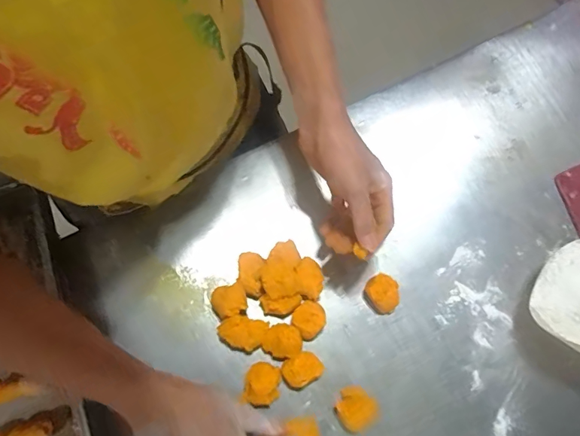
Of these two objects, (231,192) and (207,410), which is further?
(231,192)

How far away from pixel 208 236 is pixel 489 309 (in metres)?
0.354

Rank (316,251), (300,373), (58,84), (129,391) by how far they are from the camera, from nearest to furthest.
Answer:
(58,84) < (129,391) < (300,373) < (316,251)

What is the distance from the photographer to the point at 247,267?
1.643 feet

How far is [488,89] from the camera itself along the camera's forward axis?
57.2cm

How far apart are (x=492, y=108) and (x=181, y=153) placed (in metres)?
0.413

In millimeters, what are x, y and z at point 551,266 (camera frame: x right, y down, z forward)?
(293, 55, 460)

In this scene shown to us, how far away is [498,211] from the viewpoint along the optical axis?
533 millimetres

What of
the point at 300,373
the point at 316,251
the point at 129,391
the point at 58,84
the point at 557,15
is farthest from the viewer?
the point at 557,15

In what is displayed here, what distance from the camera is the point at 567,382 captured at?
1.533ft

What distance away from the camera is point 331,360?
0.493 meters

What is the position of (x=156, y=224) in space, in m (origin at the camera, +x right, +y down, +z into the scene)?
(-0.168, 0.008, 0.547)

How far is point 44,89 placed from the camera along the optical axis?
248 millimetres

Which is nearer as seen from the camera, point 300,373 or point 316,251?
point 300,373

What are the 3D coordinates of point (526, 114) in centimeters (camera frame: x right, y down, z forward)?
(32.2, -14.0, 56.4)

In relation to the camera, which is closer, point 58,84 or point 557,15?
point 58,84

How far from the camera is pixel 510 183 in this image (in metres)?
0.545

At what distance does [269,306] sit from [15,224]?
31.3 centimetres

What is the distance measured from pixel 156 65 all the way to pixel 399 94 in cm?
37.0

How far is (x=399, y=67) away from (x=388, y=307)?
1.907 metres

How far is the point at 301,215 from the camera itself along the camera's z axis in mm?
539

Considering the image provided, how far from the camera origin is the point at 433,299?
0.506m

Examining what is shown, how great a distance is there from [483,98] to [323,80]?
0.292 m
